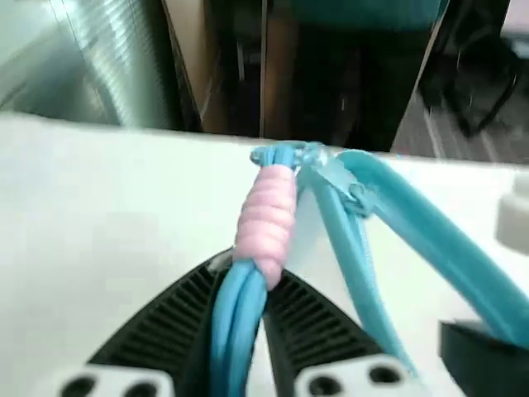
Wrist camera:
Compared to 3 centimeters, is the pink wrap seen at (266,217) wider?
Nope
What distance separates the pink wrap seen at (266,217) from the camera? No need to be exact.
About 5 inches
